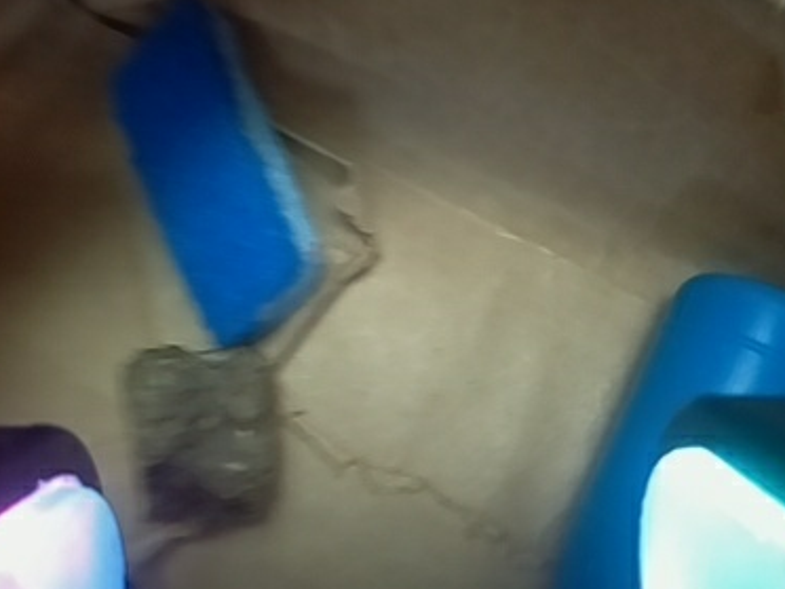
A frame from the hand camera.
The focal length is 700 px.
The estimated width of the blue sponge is 30 millimeters.
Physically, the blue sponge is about 71 millimeters in length.
